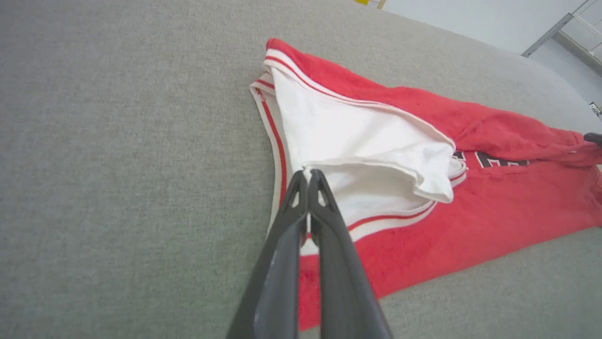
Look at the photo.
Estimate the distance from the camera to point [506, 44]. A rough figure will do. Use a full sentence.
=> Seen from the camera, point [506, 44] lies at a depth of 123 cm.
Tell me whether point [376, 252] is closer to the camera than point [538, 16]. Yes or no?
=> Yes
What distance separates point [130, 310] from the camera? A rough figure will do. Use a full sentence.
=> From the lens, point [130, 310] is about 11 cm away.
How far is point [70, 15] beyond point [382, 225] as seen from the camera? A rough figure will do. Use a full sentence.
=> Point [70, 15] sits deeper in the scene than point [382, 225], by 3 cm.
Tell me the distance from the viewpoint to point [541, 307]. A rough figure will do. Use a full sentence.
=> The distance between the camera and point [541, 307] comes out to 19 cm.
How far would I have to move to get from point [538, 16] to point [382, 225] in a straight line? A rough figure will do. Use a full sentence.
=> Measured in 3D, the distance from point [538, 16] to point [382, 225] is 168 cm.
